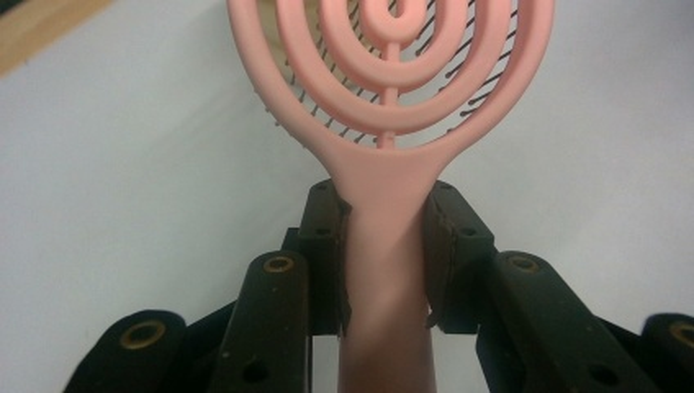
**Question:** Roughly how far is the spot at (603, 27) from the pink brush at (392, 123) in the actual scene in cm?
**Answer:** About 24.3 centimeters, straight-line.

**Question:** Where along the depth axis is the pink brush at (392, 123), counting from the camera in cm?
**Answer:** It's 7.3 centimeters away.

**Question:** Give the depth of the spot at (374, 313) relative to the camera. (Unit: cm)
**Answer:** It's 8.2 centimeters away.

